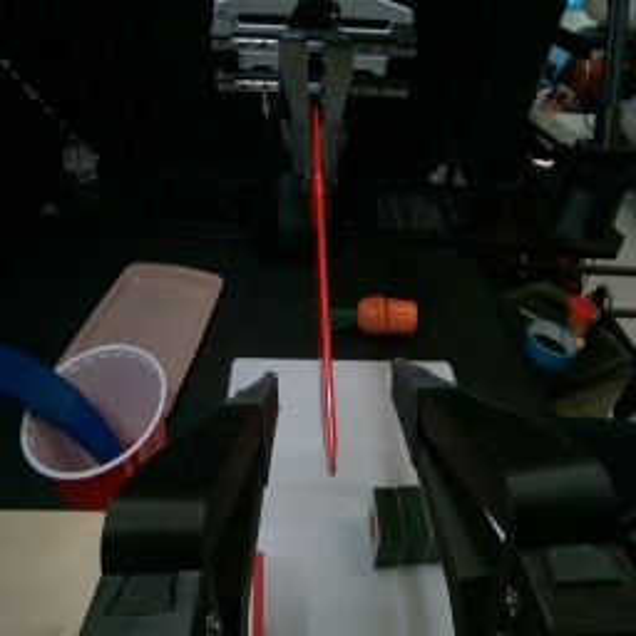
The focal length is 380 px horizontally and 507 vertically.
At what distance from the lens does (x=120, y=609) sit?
0.066m

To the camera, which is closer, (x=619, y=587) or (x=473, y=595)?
(x=619, y=587)

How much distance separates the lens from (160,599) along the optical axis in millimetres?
68

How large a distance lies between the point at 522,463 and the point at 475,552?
0.106ft

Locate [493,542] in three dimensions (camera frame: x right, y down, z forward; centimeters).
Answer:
(5.0, 4.7, 11.0)

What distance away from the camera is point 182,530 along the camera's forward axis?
0.069 metres

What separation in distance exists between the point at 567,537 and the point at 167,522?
0.077 meters

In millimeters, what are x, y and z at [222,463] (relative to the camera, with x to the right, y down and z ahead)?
(-21, 23, 85)

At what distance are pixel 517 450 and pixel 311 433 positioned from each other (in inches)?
12.04

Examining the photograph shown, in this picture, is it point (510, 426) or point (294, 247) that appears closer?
point (510, 426)

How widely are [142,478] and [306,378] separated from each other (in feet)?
1.159

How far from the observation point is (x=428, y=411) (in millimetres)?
124

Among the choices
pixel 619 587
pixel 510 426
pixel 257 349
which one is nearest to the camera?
pixel 619 587

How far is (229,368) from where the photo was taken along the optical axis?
1.429 feet

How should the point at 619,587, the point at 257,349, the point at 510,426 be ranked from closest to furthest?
the point at 619,587
the point at 510,426
the point at 257,349

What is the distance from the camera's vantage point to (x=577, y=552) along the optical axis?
0.244ft

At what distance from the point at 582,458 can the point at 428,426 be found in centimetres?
4.5

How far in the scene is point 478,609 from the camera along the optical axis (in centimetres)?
10.4

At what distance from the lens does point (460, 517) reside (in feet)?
0.372

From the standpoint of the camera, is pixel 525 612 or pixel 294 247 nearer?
pixel 525 612

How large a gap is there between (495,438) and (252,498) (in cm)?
7.2

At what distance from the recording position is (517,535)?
0.082m

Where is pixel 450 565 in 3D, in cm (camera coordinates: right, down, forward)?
(3.9, 5.3, 11.2)
